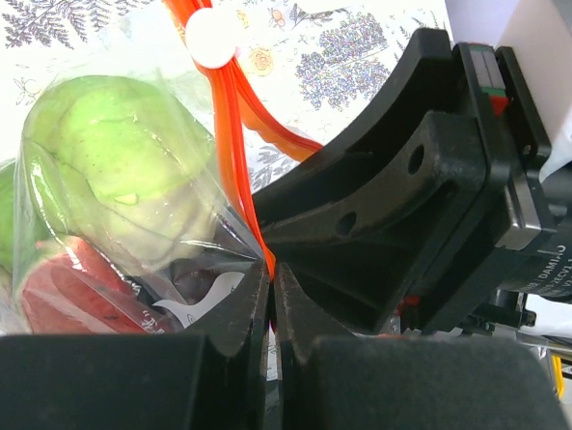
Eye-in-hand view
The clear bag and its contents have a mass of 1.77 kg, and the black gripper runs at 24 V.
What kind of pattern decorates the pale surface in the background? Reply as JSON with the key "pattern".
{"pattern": "plants and flowers"}

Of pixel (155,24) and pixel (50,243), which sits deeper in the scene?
pixel (155,24)

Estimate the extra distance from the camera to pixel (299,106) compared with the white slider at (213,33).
282 mm

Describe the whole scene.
A clear plastic bag with an orange closure and a round white piece on it lies on a white surface printed with plants. Inside the bag are a rounded green item and a red one. A black robot gripper reaches in from the right, and dark gripper fingers show at the bottom edge.

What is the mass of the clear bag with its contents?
1.77 kg

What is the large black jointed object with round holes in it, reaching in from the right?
A robot gripper

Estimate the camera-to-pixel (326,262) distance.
150 mm

